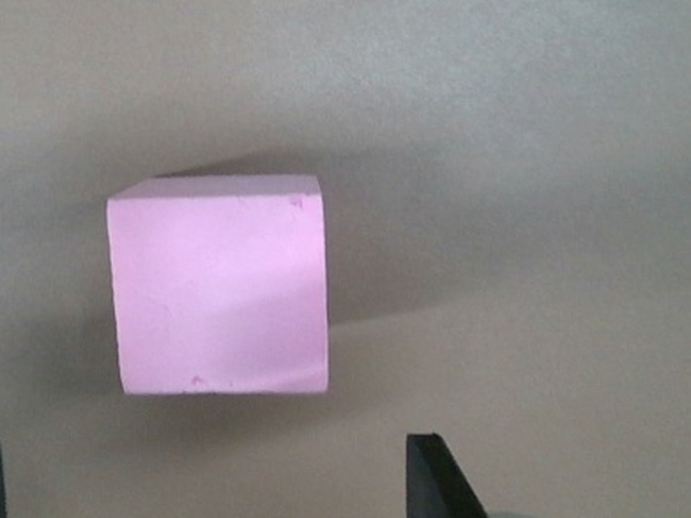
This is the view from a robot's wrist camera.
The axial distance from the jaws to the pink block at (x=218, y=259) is 4.3 cm.
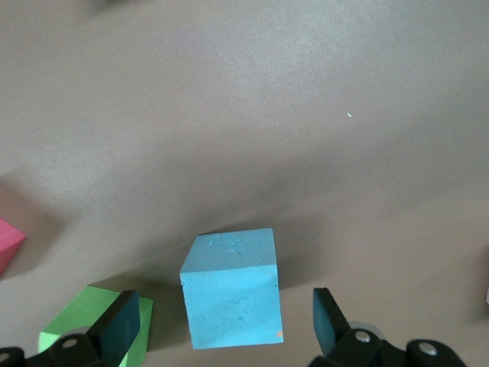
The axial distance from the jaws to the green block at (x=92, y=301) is 7.1 cm.
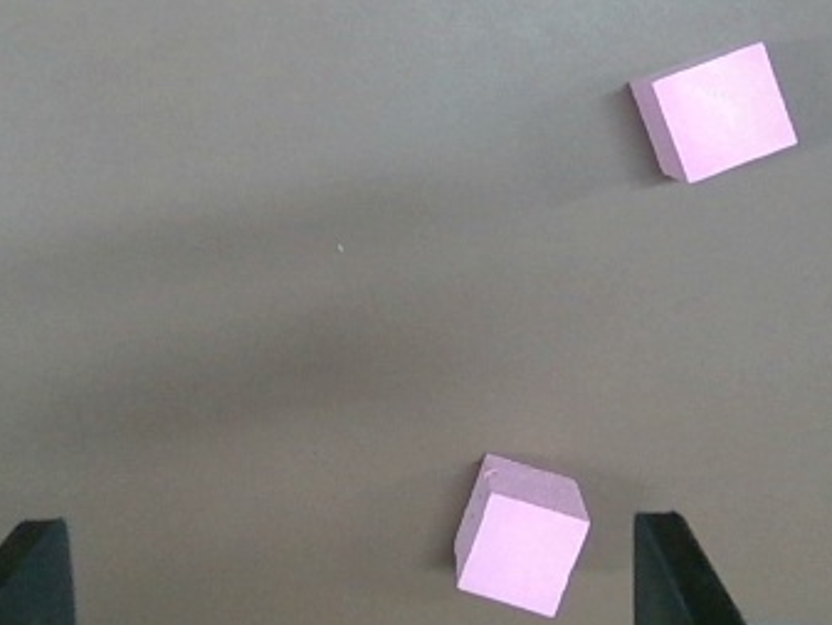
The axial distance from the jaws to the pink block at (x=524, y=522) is 35.6 cm.
